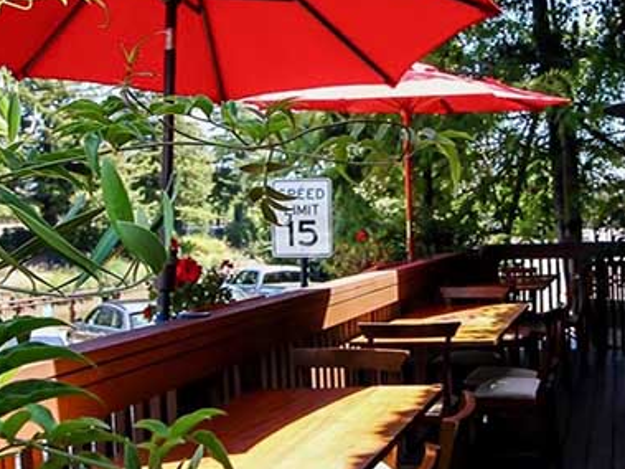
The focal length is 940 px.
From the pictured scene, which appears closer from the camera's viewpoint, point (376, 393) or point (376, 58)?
point (376, 393)

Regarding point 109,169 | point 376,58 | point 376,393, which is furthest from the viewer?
point 376,58

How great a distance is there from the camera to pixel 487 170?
10.4 metres

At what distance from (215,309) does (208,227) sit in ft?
89.8

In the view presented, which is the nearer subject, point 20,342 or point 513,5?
point 20,342

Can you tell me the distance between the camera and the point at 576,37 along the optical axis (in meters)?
9.92

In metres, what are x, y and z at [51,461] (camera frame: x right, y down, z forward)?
(-0.17, 0.14, 0.60)

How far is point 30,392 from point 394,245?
7.77m

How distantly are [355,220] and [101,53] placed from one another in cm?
559

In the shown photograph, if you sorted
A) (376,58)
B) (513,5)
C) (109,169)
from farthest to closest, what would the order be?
(513,5)
(376,58)
(109,169)

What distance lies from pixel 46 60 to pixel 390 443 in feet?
7.58

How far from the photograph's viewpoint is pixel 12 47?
3.91 m

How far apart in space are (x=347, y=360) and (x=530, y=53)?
271 inches

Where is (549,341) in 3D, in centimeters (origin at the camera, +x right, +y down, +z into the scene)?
(133, 59, 540)

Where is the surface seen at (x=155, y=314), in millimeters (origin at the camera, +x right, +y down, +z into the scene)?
(-588, 297, 3527)

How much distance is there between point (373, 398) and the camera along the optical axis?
128 inches

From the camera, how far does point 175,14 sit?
316cm

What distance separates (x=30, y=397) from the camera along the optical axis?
56 centimetres

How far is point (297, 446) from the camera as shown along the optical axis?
8.53 ft

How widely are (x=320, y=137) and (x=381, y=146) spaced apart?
9cm

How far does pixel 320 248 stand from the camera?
14.6 ft

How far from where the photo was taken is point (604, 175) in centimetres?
1019
